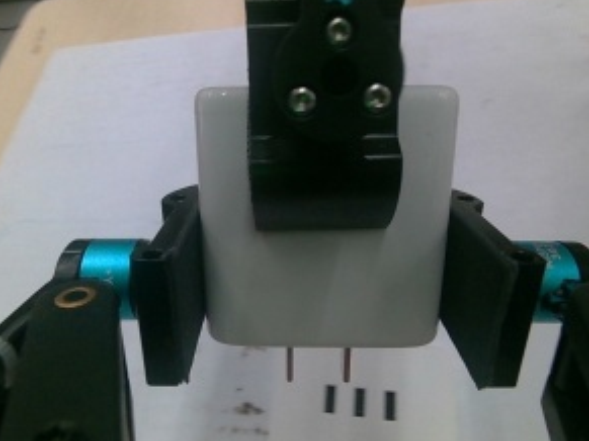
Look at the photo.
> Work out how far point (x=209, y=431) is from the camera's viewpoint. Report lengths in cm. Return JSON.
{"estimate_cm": 24.1}
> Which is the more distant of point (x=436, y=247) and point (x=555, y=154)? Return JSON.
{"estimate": "point (x=555, y=154)"}
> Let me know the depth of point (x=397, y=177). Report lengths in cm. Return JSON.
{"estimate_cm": 7.9}
